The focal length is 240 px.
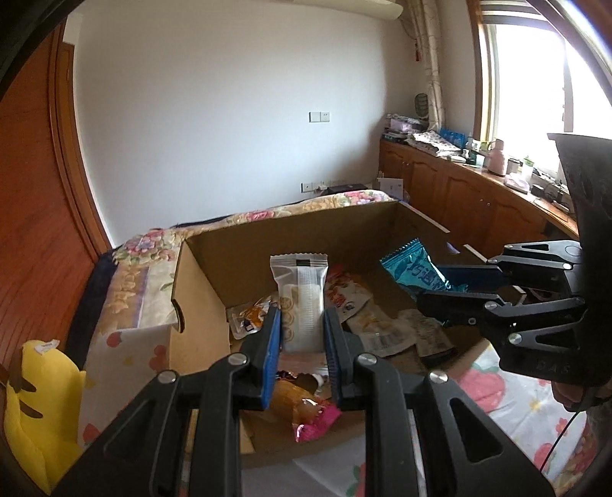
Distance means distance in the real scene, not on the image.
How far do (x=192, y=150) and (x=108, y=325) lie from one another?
1425mm

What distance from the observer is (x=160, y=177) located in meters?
1.500

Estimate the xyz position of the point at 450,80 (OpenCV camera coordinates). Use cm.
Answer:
(117.8, -140.4, 123.0)

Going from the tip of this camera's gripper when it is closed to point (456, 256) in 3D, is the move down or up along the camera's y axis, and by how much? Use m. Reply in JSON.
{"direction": "up", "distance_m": 0.032}

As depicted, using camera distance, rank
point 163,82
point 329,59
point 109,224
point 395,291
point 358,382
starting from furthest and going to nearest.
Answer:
point 109,224 > point 329,59 > point 163,82 > point 395,291 > point 358,382

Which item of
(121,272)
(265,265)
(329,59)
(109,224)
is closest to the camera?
(265,265)

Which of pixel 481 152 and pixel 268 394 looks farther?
pixel 481 152

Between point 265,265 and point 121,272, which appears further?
point 121,272

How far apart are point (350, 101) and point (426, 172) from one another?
33.31 inches

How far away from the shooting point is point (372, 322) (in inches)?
10.28

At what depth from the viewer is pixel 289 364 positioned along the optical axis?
0.367 ft

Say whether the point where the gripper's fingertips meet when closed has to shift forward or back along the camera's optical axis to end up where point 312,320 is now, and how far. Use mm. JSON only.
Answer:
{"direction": "back", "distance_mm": 19}

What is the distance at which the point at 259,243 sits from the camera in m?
0.291

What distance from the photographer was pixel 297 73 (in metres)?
1.384

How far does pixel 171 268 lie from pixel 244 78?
4.626 feet

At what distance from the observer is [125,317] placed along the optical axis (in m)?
0.540

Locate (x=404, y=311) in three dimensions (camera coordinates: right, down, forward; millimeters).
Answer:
(131, 76, 285)

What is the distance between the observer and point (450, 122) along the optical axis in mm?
1438

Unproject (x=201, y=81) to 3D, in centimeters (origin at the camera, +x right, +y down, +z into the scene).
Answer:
(-72.4, -121.9, 121.0)

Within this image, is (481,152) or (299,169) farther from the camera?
(299,169)

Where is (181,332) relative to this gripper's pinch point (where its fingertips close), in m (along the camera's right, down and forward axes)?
(-0.099, 0.029, 0.035)

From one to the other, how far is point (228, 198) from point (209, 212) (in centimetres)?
19.8

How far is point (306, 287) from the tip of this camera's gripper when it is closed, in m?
0.020

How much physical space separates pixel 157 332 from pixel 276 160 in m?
1.700

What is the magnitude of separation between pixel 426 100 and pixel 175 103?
2.052 metres

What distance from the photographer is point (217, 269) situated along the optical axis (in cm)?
28.9

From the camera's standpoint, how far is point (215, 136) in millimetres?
1490
